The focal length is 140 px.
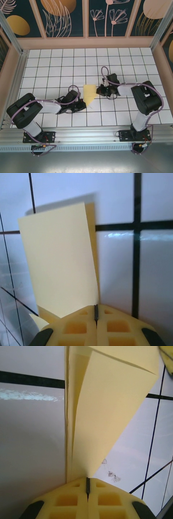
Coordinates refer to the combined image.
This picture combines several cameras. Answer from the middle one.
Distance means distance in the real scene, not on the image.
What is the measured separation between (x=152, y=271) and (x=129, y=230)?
23 mm

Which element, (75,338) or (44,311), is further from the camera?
(44,311)

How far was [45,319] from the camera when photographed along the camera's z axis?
0.521 feet

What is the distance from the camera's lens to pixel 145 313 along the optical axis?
0.234 ft

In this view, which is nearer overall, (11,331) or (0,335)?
(11,331)

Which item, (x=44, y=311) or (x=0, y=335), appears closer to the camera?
(x=44, y=311)

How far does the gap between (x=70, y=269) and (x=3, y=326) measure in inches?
12.82

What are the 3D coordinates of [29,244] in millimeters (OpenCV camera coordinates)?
(-58, -15, 149)

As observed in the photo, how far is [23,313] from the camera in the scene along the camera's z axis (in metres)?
0.21

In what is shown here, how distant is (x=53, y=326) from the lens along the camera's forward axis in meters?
0.07

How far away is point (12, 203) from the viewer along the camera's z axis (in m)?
0.17

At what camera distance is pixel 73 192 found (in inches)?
3.62

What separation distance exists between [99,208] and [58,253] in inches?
2.02

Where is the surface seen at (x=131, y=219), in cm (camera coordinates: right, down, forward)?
(2.2, -1.9, 6.8)

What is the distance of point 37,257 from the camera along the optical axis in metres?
0.14

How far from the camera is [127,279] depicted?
0.248 feet

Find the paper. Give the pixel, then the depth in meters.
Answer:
(59, 263), 0.116 meters
